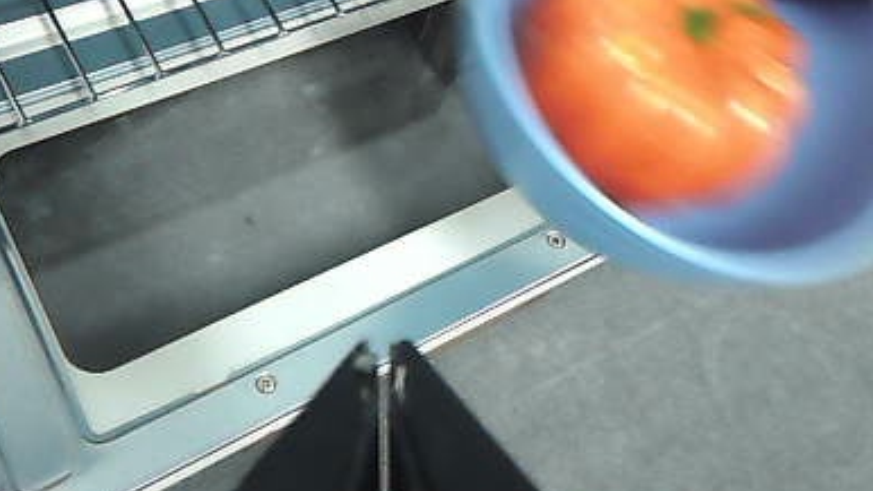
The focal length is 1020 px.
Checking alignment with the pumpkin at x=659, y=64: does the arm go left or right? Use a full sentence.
With respect to the fingers, the pumpkin at x=659, y=64 is located on the right.

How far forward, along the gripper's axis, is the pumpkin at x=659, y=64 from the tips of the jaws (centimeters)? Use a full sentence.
Projected onto the approach axis, the distance from the fingertips to the pumpkin at x=659, y=64 comes to 16.7 centimeters.

